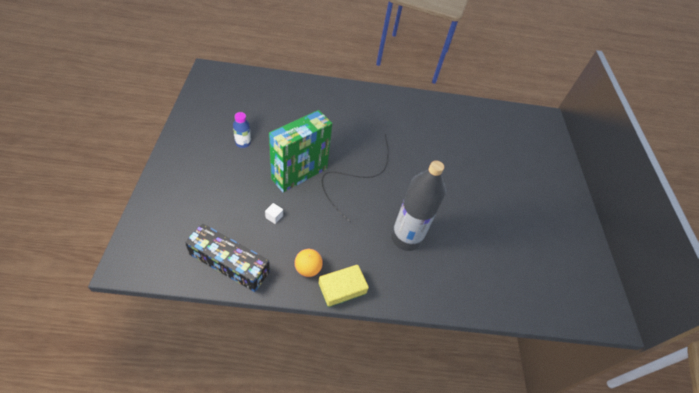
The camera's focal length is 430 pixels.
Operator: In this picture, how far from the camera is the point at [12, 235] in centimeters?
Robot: 178.3
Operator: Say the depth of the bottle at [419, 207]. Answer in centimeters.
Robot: 103.0
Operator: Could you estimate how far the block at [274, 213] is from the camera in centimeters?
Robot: 117.1
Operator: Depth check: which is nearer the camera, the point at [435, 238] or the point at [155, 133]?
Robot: point at [435, 238]
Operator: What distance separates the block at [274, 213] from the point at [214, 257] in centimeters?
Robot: 20.7
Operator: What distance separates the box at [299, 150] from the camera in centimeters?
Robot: 116.3
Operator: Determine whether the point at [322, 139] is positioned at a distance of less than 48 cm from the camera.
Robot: no
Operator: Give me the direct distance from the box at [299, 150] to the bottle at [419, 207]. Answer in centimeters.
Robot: 36.5
